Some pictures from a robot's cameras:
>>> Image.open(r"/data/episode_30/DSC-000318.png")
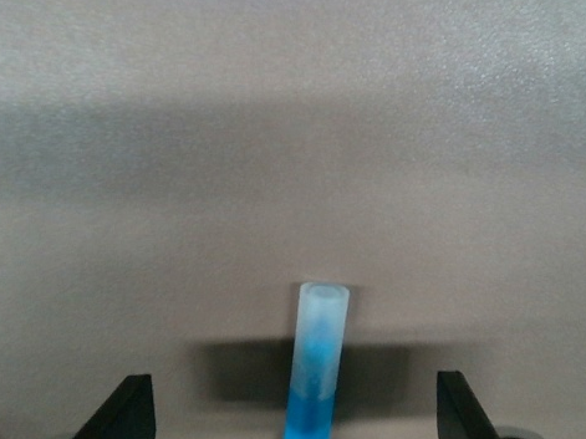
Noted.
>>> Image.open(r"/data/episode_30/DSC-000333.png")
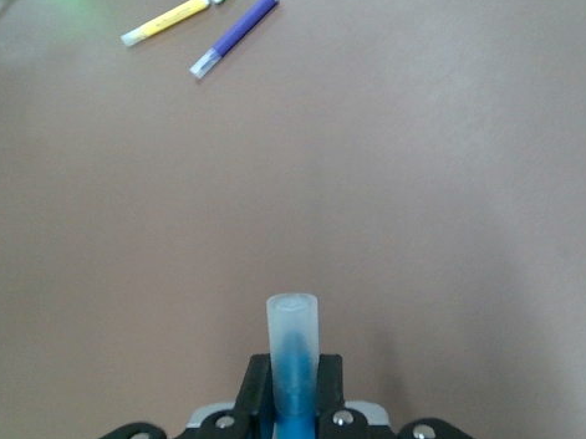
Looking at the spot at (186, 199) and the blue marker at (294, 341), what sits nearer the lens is the blue marker at (294, 341).
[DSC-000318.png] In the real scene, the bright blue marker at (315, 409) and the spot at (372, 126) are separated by 90 mm, point to point.
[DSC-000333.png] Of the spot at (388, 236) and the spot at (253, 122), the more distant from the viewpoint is the spot at (253, 122).
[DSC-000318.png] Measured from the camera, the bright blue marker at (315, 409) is 153 mm away.
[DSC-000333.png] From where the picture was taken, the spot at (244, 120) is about 497 mm away.
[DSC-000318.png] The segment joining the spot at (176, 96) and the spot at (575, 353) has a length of 151 mm.
